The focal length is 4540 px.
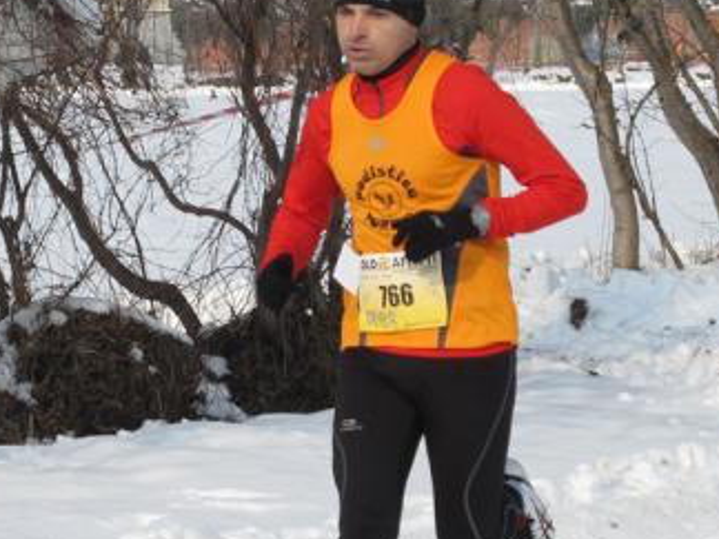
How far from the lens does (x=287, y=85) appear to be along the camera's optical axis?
20.7 metres

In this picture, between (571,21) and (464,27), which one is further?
(571,21)

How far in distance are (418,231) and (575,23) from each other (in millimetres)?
21261

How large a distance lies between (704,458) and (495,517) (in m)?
6.57

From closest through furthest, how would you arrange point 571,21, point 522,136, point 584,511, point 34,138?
1. point 522,136
2. point 584,511
3. point 34,138
4. point 571,21

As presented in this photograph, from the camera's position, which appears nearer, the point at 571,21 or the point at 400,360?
the point at 400,360

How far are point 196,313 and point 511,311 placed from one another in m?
10.7

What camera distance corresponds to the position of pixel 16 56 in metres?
18.2

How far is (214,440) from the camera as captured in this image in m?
18.3

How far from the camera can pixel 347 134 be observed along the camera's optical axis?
1055cm

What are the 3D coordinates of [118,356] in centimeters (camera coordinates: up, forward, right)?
(-37, 1968, -104)

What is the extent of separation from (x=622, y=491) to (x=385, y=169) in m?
6.52

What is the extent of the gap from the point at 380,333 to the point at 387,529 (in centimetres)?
46

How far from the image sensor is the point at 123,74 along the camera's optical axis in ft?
61.9

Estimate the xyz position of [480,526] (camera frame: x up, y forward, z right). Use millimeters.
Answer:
(-616, 10862, 289)

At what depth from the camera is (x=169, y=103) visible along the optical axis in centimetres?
1929

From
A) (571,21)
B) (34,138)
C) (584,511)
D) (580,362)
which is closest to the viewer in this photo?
(584,511)

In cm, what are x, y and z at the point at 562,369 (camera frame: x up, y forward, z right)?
(-51, 2327, 104)

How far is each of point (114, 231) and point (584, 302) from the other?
20.4 feet

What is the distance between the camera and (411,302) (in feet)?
34.0

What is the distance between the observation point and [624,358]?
77.6ft

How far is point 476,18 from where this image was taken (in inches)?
851

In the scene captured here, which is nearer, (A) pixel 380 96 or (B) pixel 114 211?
(A) pixel 380 96
